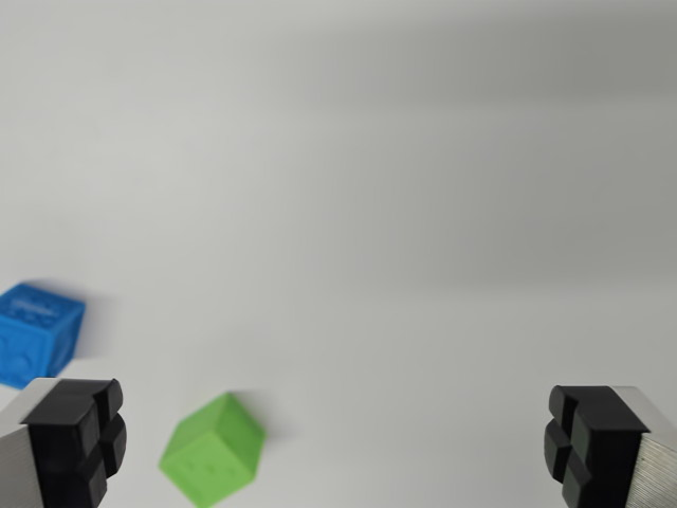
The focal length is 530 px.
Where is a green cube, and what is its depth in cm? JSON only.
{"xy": [209, 459], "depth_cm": 40.8}
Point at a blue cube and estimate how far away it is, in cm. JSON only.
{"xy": [40, 322], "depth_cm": 38.6}
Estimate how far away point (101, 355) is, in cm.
43.9
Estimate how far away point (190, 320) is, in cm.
43.0
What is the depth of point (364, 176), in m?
0.395
